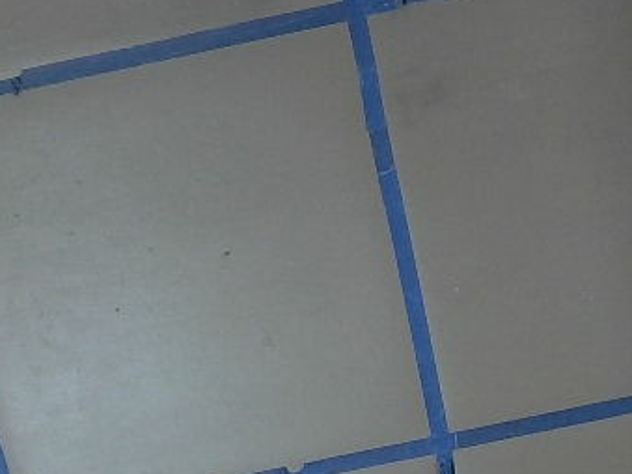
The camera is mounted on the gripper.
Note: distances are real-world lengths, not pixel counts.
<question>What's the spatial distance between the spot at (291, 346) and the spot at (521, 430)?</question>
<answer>0.138 metres.</answer>
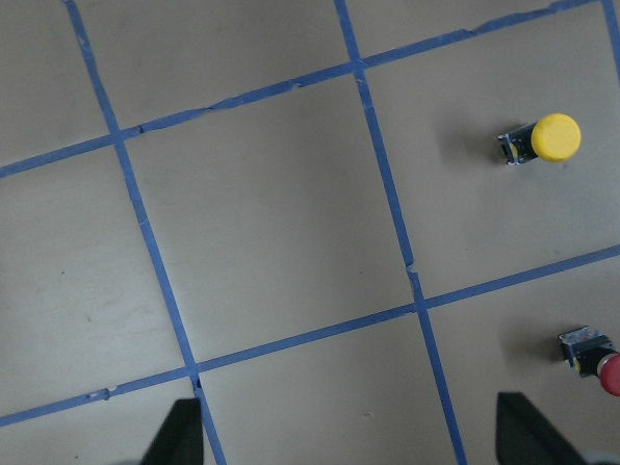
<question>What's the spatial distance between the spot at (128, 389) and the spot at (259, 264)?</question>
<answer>0.187 metres.</answer>
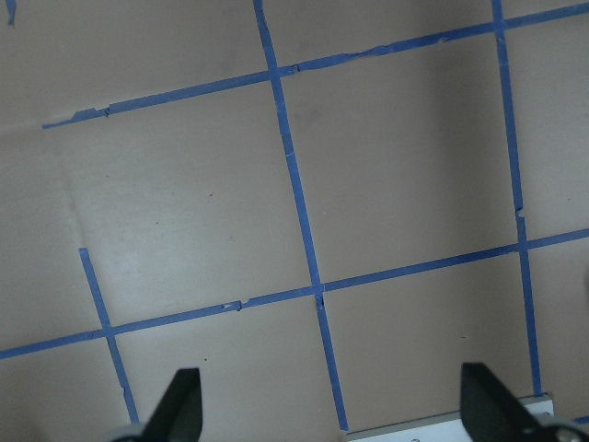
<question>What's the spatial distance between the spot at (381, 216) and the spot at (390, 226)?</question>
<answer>0.015 metres.</answer>
